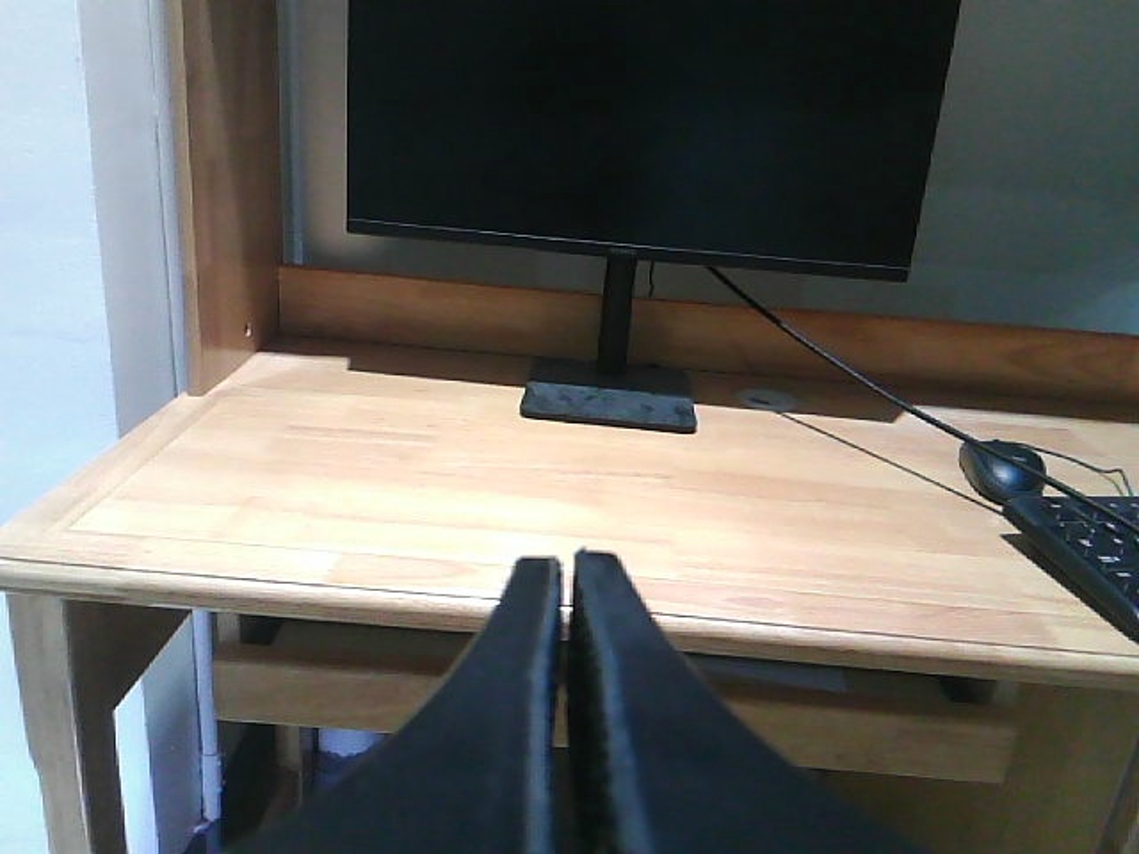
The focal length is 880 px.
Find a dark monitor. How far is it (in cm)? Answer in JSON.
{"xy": [650, 125], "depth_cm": 82.5}
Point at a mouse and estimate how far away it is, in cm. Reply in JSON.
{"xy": [1001, 467], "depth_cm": 76.8}
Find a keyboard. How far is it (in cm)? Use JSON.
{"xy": [1086, 543], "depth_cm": 63.9}
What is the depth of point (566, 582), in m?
0.443
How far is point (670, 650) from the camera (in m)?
0.091
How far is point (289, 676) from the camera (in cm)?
57.9
